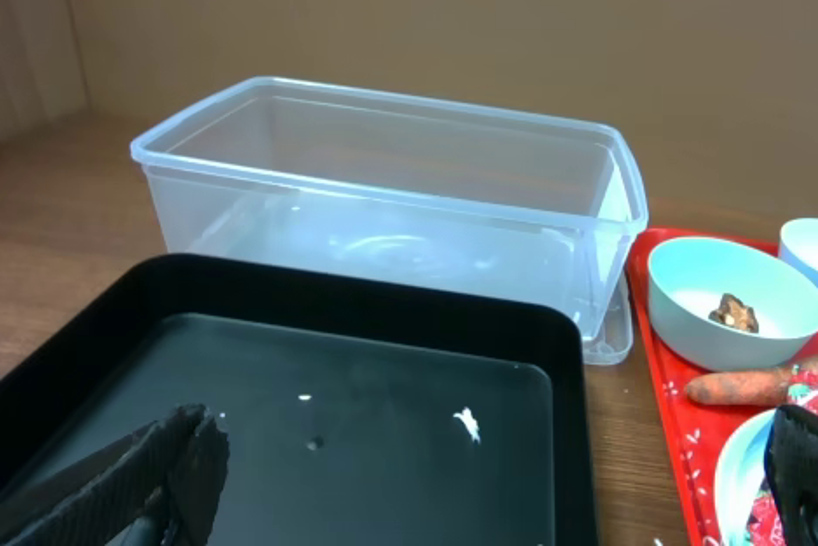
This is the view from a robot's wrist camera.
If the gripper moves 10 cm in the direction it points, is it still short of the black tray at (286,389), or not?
Yes.
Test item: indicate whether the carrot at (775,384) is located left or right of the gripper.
Right.
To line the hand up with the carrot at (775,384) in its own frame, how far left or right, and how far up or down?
16.8 cm right / 15.9 cm down.
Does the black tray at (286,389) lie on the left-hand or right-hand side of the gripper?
Left.
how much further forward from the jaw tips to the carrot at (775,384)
19.5 cm.
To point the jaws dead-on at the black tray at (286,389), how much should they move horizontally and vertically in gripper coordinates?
11.7 cm left / 14.6 cm down.
